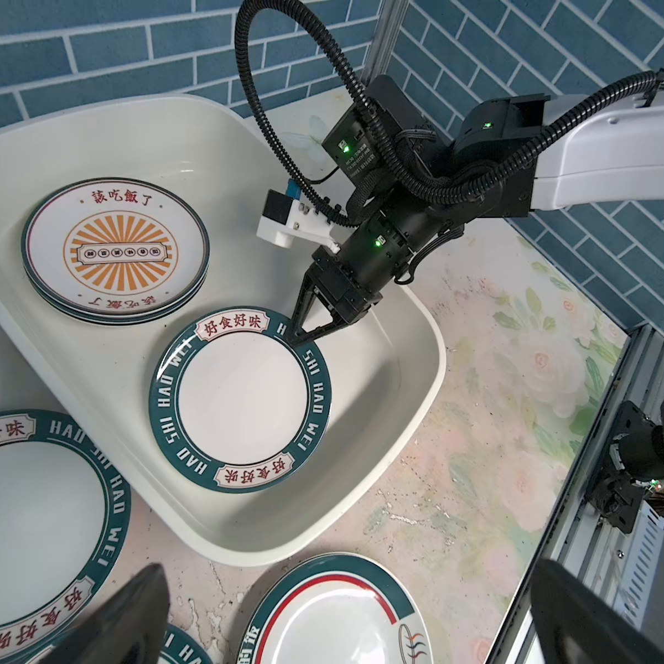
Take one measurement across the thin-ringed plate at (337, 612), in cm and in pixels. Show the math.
Real size ~ 15.4 cm
Edge pixels: (257, 608), (415, 608)
Size in the image = 415 - 257 = 158 px
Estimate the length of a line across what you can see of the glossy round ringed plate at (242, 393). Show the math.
Real size ~ 18.2 cm
Edge pixels: (174, 339), (304, 461)
Size in the image = sqrt((304 - 174)**2 + (461 - 339)**2) = 178 px
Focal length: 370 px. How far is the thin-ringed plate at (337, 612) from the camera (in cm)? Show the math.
Depth = focal length * real size / size in the image = 370 * 15.4 / 158 = 36.1 cm
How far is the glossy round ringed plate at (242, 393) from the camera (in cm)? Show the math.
Depth = focal length * real size / size in the image = 370 * 18.2 / 178 = 37.8 cm
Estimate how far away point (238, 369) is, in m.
0.415
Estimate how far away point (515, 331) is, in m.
0.601
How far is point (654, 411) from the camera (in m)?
0.624
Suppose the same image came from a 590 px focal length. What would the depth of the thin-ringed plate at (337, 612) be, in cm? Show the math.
Depth = focal length * real size / size in the image = 590 * 15.4 / 158 = 57.5 cm
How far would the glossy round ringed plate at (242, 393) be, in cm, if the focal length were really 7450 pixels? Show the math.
Depth = focal length * real size / size in the image = 7450 * 18.2 / 178 = 761.7 cm
